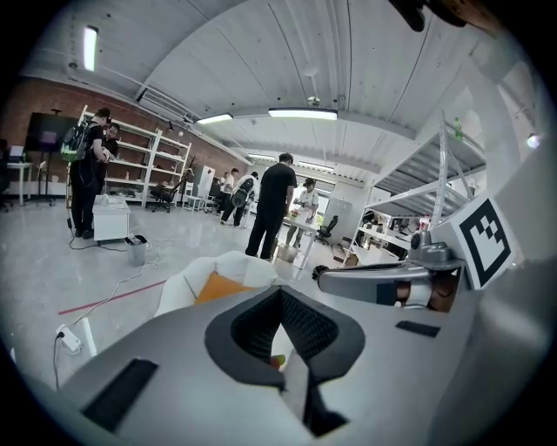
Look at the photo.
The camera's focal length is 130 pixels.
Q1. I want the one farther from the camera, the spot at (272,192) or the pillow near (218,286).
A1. spot at (272,192)

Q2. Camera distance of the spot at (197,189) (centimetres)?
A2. 401.5

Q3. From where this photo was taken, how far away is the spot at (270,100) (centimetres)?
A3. 202.8

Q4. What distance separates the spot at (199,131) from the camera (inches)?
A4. 139.6

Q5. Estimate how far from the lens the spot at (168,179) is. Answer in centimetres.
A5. 329.6

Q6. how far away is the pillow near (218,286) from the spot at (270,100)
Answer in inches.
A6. 121.1

